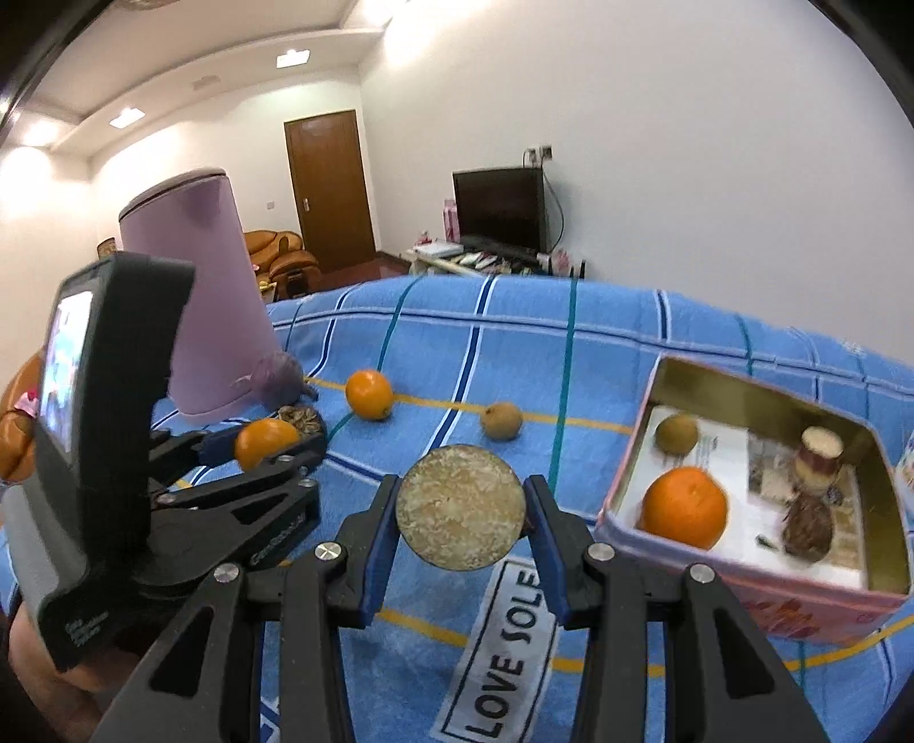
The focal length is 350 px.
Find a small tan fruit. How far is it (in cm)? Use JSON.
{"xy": [502, 419], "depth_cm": 22.2}
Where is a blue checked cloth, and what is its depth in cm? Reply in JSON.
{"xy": [477, 342], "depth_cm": 28.9}
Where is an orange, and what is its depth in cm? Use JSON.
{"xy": [684, 506], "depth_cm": 12.8}
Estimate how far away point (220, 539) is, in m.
0.078
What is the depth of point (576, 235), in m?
1.506
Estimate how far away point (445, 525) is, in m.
0.091
